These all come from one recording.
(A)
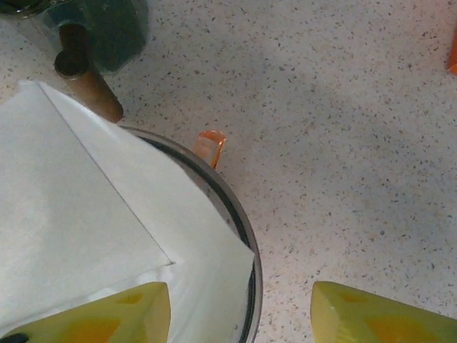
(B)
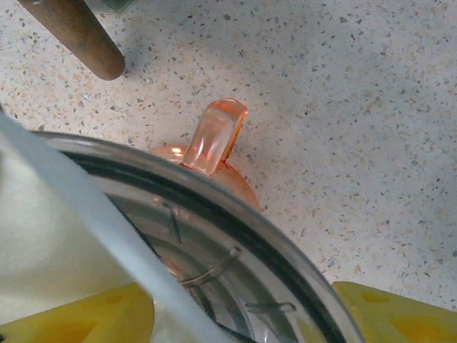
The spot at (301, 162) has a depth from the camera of 0.207 metres.
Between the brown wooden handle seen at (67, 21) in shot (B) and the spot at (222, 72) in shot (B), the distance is 0.095 metres.
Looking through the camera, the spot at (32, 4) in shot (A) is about 0.181 metres away.
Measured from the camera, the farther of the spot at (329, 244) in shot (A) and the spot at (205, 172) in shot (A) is the spot at (329, 244) in shot (A).
